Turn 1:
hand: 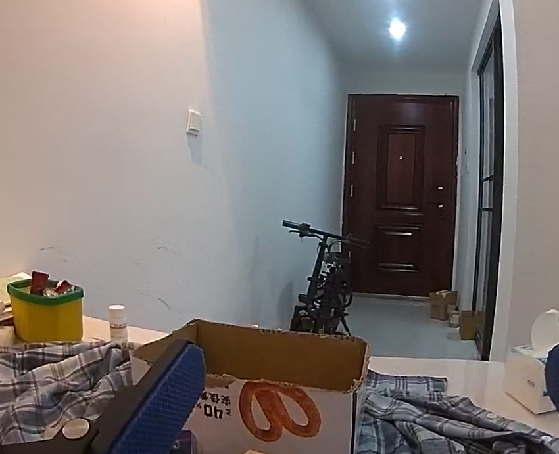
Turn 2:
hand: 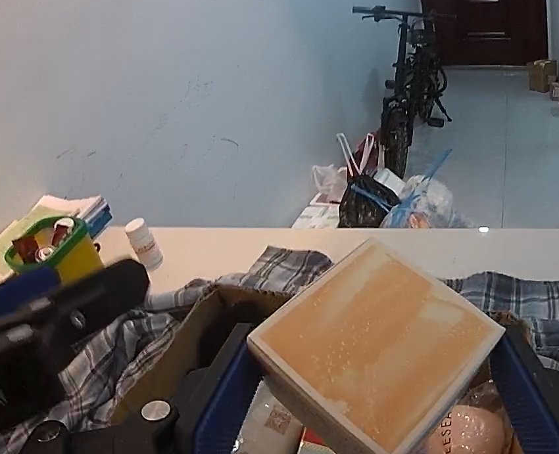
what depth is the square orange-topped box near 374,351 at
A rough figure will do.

That's 0.1 meters.

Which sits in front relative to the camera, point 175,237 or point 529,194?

Point 175,237 is nearer the lens.

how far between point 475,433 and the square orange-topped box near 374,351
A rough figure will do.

Looks like 0.1 meters.

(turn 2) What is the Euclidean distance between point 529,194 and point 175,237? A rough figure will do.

I'd say 1.6 meters.

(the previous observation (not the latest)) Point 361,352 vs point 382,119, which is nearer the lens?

Going with point 361,352.

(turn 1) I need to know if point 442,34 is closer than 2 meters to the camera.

Nope.

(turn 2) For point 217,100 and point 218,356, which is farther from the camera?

Looks like point 217,100.

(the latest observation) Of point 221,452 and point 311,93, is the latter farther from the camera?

Yep.

